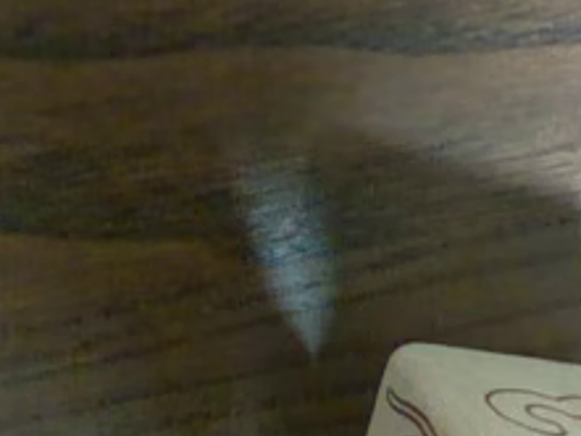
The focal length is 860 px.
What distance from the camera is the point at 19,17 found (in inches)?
3.26

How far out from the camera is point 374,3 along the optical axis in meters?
0.089

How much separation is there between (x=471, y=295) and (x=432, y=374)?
0.042ft

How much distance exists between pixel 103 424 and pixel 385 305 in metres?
0.034

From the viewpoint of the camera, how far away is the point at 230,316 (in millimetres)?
94

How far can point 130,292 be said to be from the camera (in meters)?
0.091

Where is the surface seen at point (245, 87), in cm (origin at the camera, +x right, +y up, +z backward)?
(-0.5, 1.3, -8.8)

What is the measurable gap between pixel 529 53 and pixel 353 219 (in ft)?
0.084

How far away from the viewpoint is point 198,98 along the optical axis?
0.088 metres

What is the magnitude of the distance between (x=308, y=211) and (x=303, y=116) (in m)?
0.010

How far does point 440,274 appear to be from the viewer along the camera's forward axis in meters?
0.097

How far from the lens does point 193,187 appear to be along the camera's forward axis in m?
0.090

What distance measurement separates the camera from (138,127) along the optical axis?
8.7cm

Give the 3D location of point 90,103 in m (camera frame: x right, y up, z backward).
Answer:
(-0.020, 0.011, -0.086)

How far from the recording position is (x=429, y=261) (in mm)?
97

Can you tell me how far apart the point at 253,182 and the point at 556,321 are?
0.041m

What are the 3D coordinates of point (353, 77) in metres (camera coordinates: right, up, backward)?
(0.006, 0.014, -0.090)

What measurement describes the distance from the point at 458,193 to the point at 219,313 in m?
0.030
